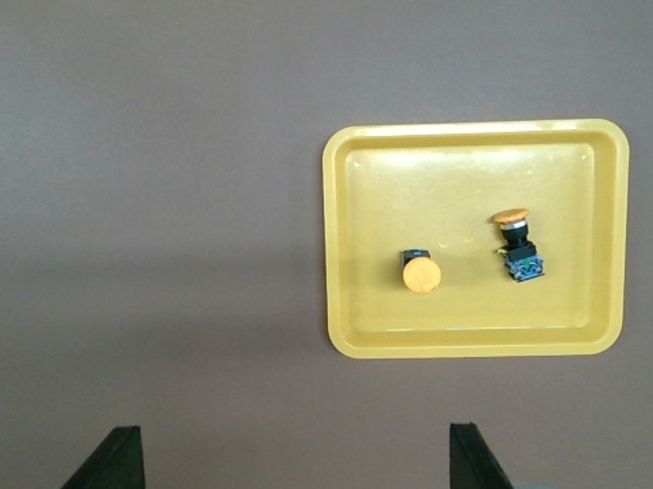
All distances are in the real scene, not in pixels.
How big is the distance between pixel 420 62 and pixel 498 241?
0.223 meters

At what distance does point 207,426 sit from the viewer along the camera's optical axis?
65.2 cm

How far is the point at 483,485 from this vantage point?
0.114m

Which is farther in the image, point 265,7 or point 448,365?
point 448,365

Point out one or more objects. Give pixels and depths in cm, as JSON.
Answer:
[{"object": "yellow tray", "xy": [476, 310], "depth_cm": 61.6}]

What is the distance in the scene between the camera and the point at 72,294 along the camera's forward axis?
2.097 ft

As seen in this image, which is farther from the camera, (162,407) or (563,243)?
(162,407)

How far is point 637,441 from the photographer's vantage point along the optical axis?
62.4 cm

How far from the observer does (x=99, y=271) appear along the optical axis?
0.634 m

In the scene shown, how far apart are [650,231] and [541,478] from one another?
327 millimetres

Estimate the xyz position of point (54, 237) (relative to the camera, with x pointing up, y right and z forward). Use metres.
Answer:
(0.008, -0.329, 0.631)

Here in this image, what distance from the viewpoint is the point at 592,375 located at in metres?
0.618

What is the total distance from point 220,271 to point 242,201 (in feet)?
0.290

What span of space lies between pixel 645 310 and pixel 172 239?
565mm

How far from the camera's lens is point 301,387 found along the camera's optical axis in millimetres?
639

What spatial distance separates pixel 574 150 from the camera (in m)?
0.586

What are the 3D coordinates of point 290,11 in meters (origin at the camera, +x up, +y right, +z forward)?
(0.262, -0.040, 0.583)

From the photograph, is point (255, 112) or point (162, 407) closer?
point (255, 112)
